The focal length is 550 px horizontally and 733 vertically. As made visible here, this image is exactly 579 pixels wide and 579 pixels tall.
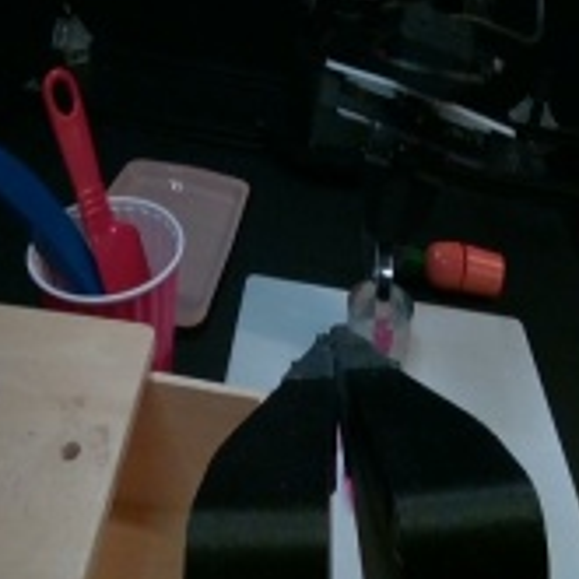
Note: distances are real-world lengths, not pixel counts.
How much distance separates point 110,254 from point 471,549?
34.8 cm

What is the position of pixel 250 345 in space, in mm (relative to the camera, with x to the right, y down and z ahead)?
(-33, 36, 475)

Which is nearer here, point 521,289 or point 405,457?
point 405,457

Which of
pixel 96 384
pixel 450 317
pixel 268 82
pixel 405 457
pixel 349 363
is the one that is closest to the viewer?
pixel 405 457

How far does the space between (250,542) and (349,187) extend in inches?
24.00

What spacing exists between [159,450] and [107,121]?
0.491 metres

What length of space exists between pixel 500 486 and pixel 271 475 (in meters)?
0.033

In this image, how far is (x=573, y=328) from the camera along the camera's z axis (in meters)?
0.526

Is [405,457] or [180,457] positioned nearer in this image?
[405,457]

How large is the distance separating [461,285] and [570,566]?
224mm

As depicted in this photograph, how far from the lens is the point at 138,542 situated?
0.336 meters

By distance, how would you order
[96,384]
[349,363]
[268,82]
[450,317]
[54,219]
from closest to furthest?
[349,363], [96,384], [54,219], [450,317], [268,82]

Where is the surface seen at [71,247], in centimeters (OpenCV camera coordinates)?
(-14.3, -2.1, 36.5)

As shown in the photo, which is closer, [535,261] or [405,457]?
[405,457]

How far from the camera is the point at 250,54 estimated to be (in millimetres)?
807

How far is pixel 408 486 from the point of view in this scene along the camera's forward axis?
8.0cm

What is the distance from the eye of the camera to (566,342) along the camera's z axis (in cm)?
51.0

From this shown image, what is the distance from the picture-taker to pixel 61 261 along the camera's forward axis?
0.363m

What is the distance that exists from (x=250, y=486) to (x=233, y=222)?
51.3 cm

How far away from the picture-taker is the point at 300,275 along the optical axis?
21.53 inches

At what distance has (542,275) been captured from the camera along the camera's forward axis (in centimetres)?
57.8

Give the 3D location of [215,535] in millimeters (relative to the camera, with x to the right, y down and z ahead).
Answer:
(-10, 24, 73)

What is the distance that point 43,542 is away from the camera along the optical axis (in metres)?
0.227
